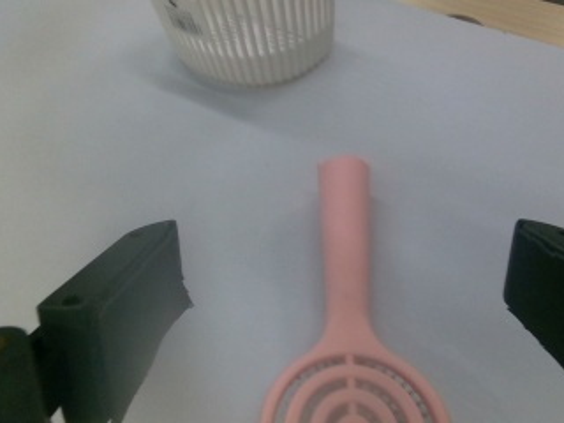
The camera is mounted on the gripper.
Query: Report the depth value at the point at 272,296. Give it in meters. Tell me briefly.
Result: Estimated at 0.209m.
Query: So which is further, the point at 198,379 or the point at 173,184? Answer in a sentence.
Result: That would be the point at 173,184.
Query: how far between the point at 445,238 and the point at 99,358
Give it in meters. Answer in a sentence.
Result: I get 0.190m.
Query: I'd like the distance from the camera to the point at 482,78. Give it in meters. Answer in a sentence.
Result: It's about 0.274m away.
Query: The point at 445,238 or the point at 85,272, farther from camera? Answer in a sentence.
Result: It would be the point at 445,238.
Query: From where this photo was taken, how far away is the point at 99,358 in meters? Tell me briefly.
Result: Looks like 0.063m.
